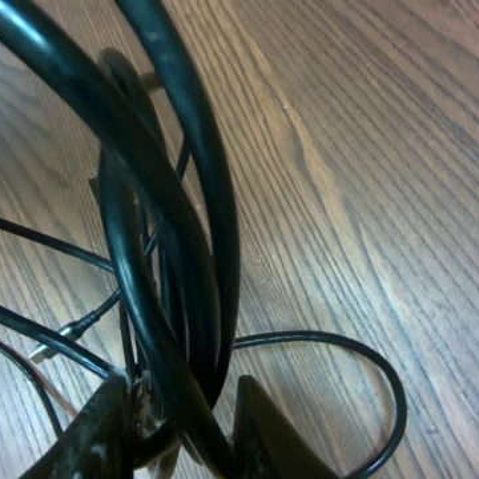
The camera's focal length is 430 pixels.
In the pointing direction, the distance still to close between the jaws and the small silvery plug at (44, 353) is 158 millimeters.
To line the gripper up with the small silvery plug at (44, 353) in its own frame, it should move 100 millimeters left and 119 millimeters down.
